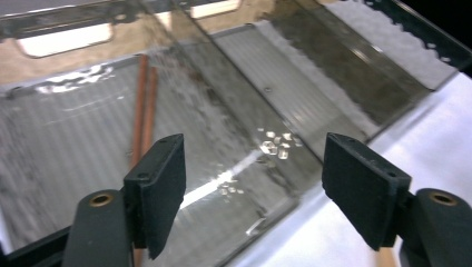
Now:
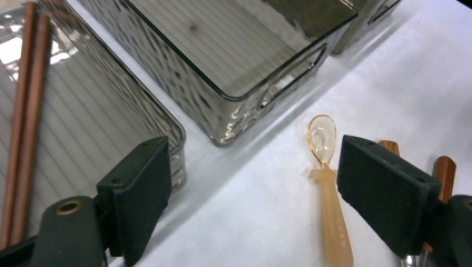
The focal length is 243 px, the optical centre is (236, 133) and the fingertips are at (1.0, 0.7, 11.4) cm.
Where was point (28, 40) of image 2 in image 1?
[141, 87]
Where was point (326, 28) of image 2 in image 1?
[384, 108]
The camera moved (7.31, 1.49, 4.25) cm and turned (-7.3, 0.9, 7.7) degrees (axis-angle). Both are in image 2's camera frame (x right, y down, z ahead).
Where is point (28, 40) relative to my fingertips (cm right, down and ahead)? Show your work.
Match in image 1: (141, 87)
Lens distortion: small
Without the rotation = (141, 87) rotated by (7.3, -0.9, -7.7) degrees = (126, 68)
Shift in x = 126 - 28 = 98 px
Pixels from centre = 126 - 236 = -110 px
Depth = (focal length · move right - pixels from centre · move ahead) / shift = (243 · 7.31 - (-110) · 4.25) / 98 = (1776.33 - (-467.5)) / 98 = 2243.83 / 98 = 22.9 cm
Right of the camera ≈ -19.8 cm
Down from the camera ≈ -9.0 cm
From the fingertips = (right, down, depth) - fingertips = (-19.8, -9.0, 22.9) - (1.0, 0.7, 11.4) = (-20.8, -9.7, 11.5) cm
Is that point where the fingertips would close? no
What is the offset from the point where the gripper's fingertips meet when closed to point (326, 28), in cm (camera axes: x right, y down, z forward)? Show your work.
Match in image 1: (384, 108)
Lens distortion: small
Without the rotation = (384, 108) rotated by (7.3, -0.9, -7.7) degrees = (376, 57)
Shift in x = 376 - 326 = 50 px
Pixels from centre = 376 - 236 = 140 px
Depth = (focal length · move right - pixels from centre · move ahead) / shift = (243 · 7.31 - 140 · 4.25) / 50 = (1776.33 - 595) / 50 = 1181.33 / 50 = 23.6 cm
Right of the camera ≈ 8.9 cm
Down from the camera ≈ -10.4 cm
From the fingertips = (right, down, depth) - fingertips = (8.9, -10.4, 23.6) - (1.0, 0.7, 11.4) = (7.9, -11.1, 12.2) cm
Is that point where the fingertips would close? no
